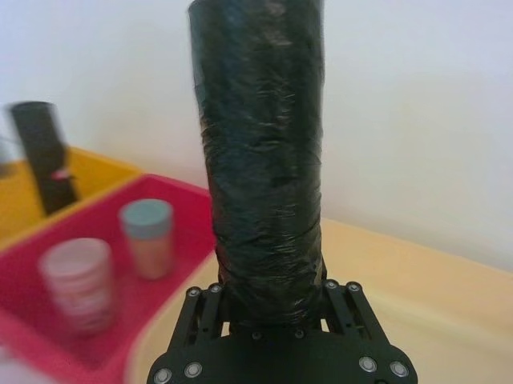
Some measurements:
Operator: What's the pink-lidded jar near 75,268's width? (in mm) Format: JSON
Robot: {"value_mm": 52}
